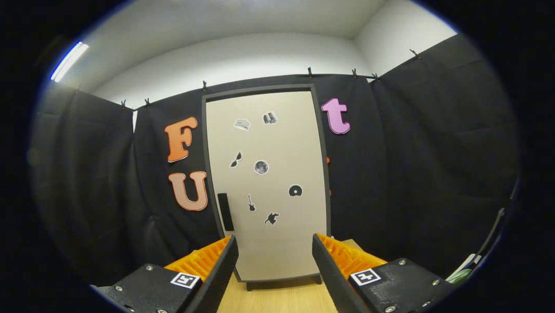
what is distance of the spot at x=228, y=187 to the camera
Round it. 50 cm
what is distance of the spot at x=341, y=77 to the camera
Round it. 113 cm
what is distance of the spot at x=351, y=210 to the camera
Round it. 105 cm
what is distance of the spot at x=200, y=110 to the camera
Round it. 104 cm
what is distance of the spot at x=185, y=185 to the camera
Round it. 97 cm
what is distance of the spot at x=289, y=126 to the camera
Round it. 52 cm
